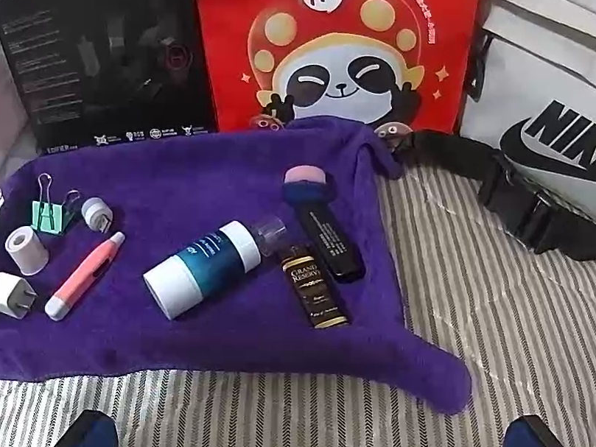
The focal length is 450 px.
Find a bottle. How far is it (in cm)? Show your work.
Position in the image: (230, 252)
Endpoints: (203, 236), (232, 283)
Apparent size = √((232 − 203)² + (283 − 236)²) = 55 px
Real size ≈ 3.6 cm
Depth = focal length × real size / apparent size = 450 × 3.6 / 55 = 29.5 cm
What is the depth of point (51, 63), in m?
0.35
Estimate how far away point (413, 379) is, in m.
0.26
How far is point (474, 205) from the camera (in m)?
0.37
